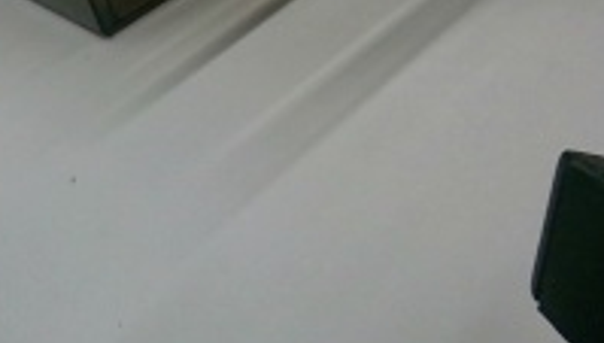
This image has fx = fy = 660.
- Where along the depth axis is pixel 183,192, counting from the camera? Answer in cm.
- about 21.0 centimeters
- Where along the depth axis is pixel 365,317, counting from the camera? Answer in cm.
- about 16.5 centimeters
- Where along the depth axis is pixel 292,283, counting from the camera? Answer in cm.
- about 17.6 centimeters
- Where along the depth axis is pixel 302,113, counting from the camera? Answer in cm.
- about 23.0 centimeters
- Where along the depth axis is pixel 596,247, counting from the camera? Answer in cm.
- about 9.4 centimeters
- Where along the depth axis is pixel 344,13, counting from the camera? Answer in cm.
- about 27.2 centimeters
